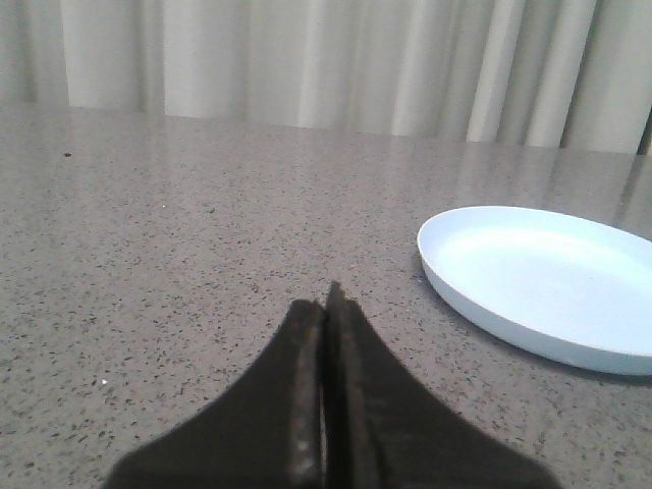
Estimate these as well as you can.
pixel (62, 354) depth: 22.6 centimetres
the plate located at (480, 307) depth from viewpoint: 26.1 centimetres
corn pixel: Not in view
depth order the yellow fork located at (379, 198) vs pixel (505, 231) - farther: Yellow fork not found
